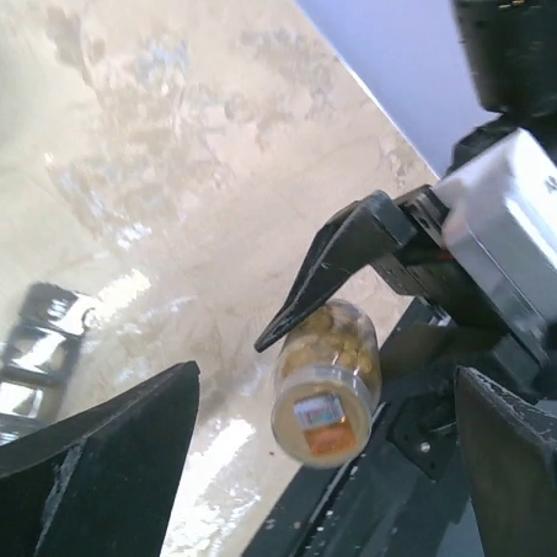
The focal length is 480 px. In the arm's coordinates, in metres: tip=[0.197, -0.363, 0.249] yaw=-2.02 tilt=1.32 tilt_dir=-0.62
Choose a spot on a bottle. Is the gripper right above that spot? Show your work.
Bottle: at (327, 370)
Spot straight below the gripper: (146, 453)
Offset right in the picture ≈ 0.025 m
Offset up in the picture ≈ 0.015 m
Picture right, in the arm's axes = (cos(yaw), sin(yaw)) = (cos(-2.02), sin(-2.02)) = (-0.434, -0.901)
Picture up, in the arm's axes = (-sin(yaw), cos(yaw)) = (0.901, -0.434)
Move = offset right × picture right + offset up × picture up = 0.025 × (-0.434, -0.901) + 0.015 × (0.901, -0.434) = (0.003, -0.029) m
Goal = tip + move = (0.197, -0.363) + (0.003, -0.029) = (0.200, -0.392) m
Distance to move = √(0.003² + (-0.029)²) = 0.029 m
Lined up (within 0.02 m)? 0.029 ≥ 0.02, so no
